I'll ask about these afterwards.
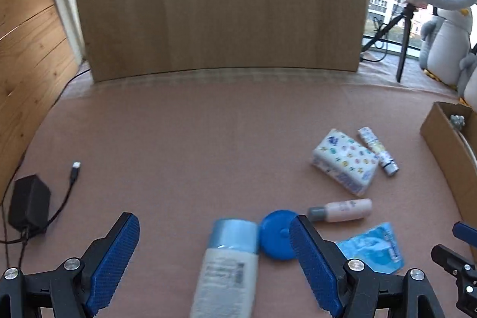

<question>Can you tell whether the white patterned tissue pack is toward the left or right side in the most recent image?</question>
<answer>right</answer>
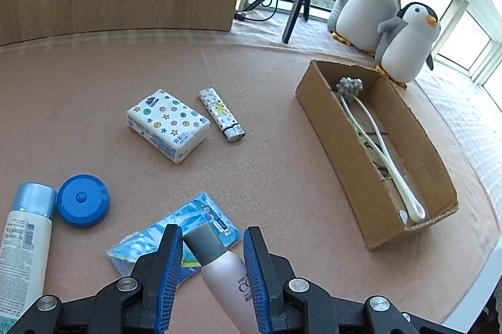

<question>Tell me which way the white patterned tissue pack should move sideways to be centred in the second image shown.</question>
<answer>right</answer>
